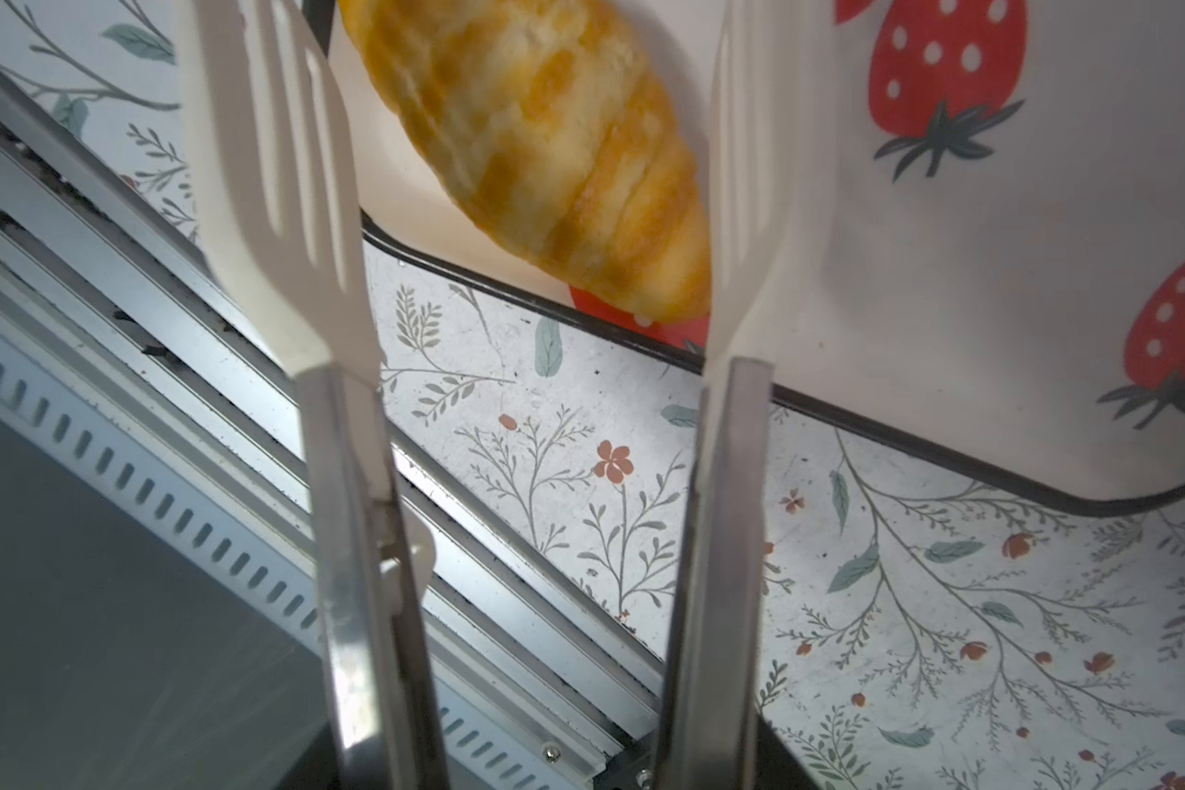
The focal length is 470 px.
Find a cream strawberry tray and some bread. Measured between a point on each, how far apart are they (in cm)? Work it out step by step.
Cream strawberry tray: pixel (1002, 329), depth ≈ 17.4 cm
Bread: pixel (523, 88), depth ≈ 11.7 cm
Difference in the image plane ≈ 18.1 cm
Depth difference = 17.4 − 11.7 = 5.7 cm
Distance = √(difference in the image plane² + depth difference²) = √(18.1² + 5.7²) = 19.0 cm
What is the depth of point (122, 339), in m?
0.205
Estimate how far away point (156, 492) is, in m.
0.228
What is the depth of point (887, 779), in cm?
25.7
